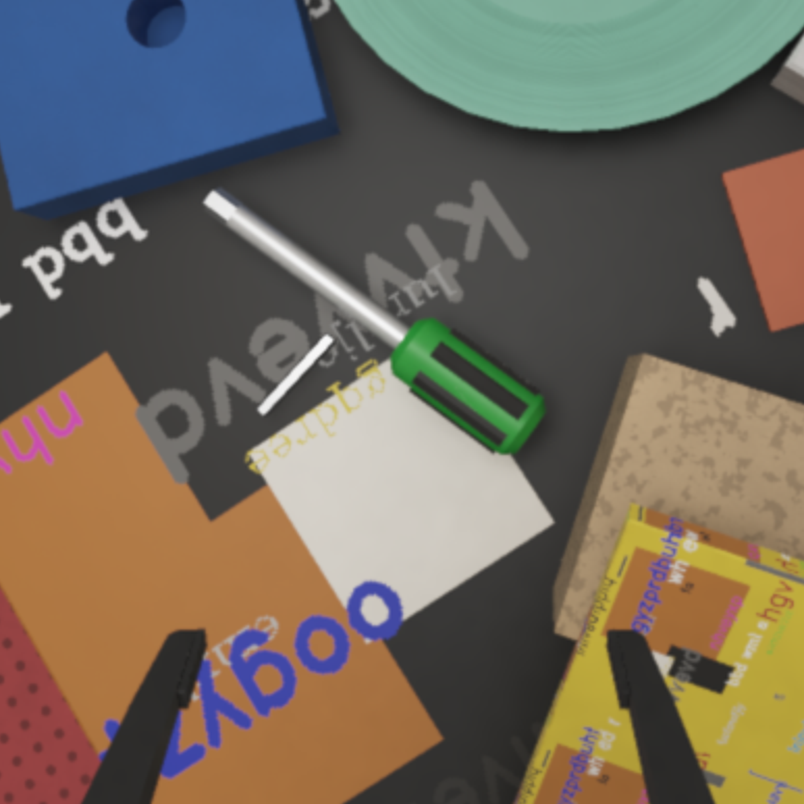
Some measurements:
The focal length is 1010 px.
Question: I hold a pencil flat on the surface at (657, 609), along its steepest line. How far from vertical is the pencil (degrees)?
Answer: approximately 63°

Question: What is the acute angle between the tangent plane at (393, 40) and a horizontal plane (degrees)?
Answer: approximately 21°

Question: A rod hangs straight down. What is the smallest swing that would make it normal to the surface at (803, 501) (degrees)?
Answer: approximately 0°

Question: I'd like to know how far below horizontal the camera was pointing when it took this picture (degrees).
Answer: approximately 82°

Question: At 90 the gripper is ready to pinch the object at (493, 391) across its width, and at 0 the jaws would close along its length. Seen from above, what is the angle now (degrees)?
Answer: approximately 36°

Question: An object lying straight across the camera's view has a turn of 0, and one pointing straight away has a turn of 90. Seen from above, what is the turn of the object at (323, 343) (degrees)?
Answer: approximately 47°

